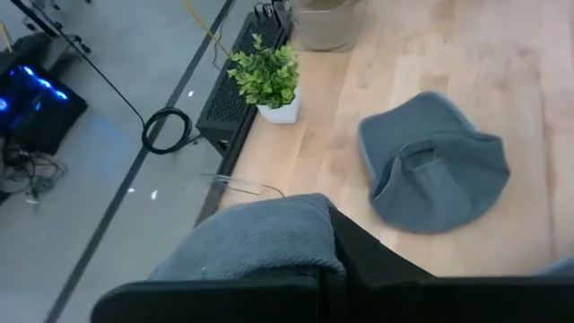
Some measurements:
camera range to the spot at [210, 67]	81.3in
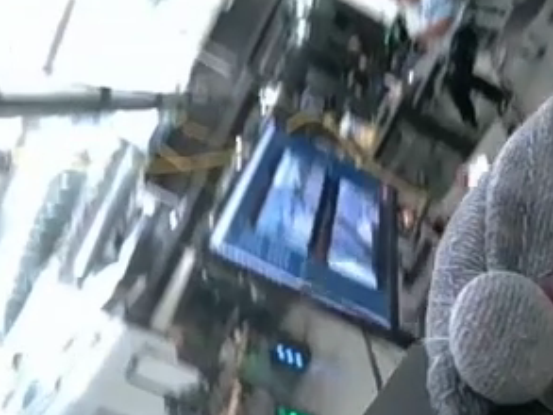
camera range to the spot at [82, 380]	209.4in
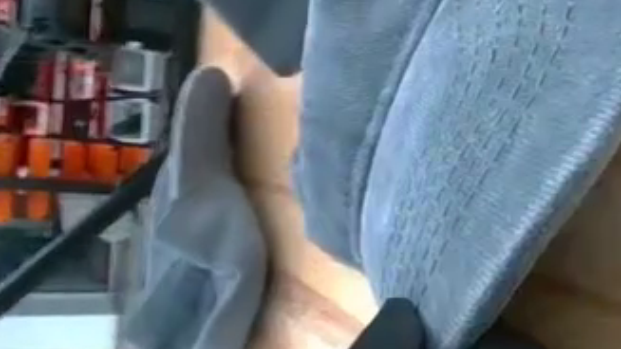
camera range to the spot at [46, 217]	106.9in
